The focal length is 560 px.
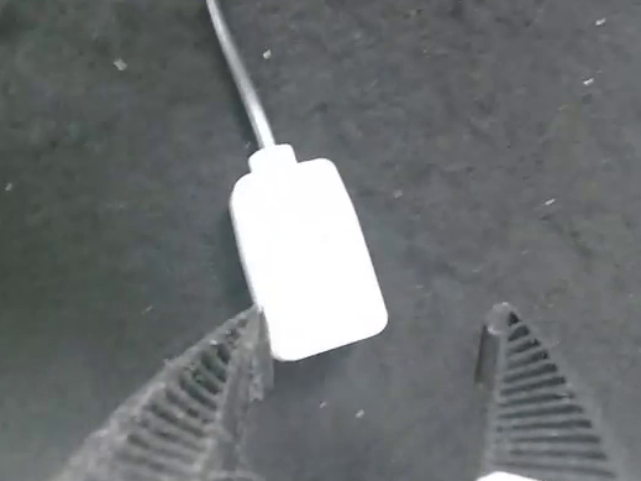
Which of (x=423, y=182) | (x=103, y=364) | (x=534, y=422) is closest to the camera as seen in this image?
(x=534, y=422)

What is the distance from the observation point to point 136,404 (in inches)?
3.77

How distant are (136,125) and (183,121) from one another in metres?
0.013

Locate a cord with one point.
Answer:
[306, 260]

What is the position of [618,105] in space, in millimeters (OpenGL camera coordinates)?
(105, 47, -200)

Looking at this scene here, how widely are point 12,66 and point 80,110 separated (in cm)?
2.0

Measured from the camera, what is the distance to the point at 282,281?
124 millimetres

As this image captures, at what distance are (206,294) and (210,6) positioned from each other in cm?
8.2

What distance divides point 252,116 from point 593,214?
0.120 m

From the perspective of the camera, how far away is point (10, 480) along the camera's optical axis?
0.139m

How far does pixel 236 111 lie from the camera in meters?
0.163

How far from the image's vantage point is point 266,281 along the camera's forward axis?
0.407ft

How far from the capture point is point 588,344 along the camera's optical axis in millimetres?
189

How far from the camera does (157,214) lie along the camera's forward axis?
154 millimetres

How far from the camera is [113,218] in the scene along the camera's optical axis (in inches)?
5.96

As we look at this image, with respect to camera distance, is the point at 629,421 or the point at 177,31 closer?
the point at 177,31

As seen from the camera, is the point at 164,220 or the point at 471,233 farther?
the point at 471,233

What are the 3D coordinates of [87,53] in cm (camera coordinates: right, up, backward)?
(-6.3, 5.0, -15.3)
